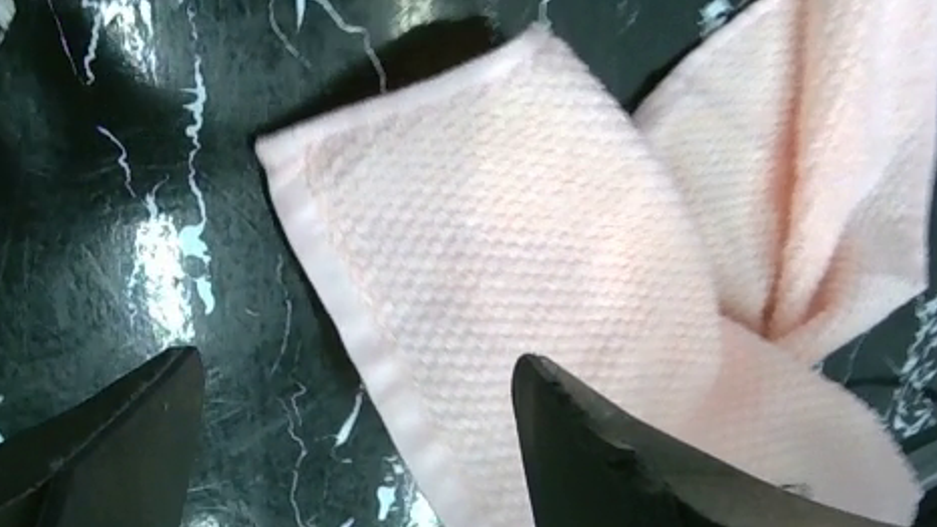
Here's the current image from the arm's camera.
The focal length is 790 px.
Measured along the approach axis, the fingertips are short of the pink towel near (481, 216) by 7.9 cm.
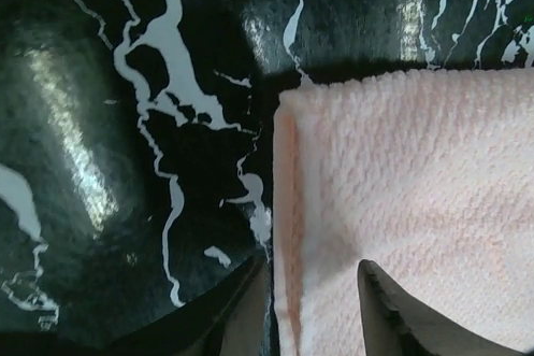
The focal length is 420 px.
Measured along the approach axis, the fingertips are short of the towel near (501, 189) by 3.8 cm.
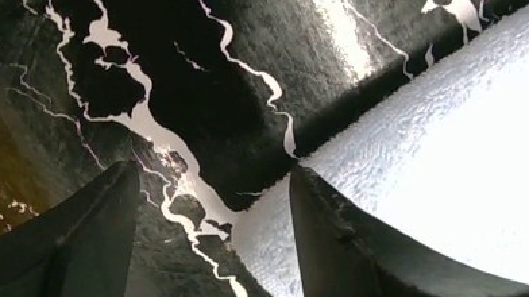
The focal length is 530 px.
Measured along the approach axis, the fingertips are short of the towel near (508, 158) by 1.6 cm.
